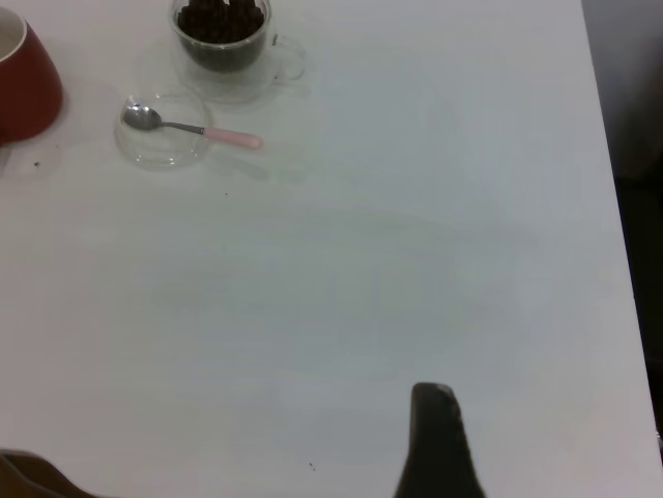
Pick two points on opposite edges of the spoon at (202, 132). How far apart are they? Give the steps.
True size ≈ 12.7 cm
Opposite edges: (123, 113), (259, 147)
Apparent size = √((259 − 123)² + (147 − 113)²) = 140 px
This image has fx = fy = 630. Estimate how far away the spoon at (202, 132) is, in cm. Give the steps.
Distance = focal length × true size / apparent size = 630 × 12.7 / 140 = 57.1 cm
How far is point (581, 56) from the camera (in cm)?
64.6
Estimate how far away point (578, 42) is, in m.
0.656
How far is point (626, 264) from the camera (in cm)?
53.4
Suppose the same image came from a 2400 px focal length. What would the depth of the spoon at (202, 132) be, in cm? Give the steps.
Distance = focal length × true size / apparent size = 2400 × 12.7 / 140 = 217.7 cm
